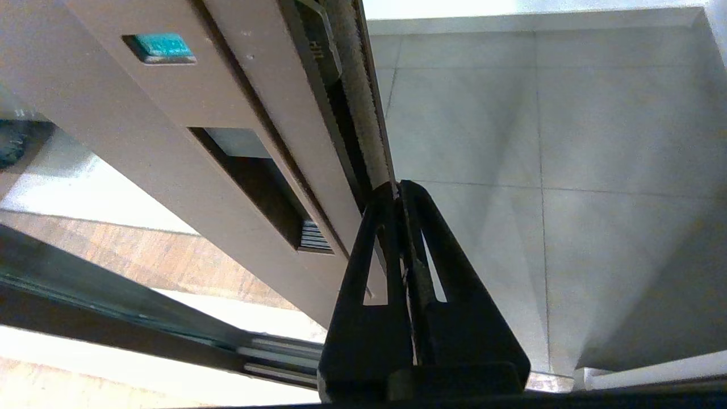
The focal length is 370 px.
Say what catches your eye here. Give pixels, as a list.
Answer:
- tiled balcony floor (568,141)

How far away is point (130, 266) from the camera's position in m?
1.304

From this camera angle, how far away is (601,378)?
0.878m

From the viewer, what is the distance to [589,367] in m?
0.953

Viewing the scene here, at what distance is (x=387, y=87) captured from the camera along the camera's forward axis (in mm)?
1546

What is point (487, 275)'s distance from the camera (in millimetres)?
1117
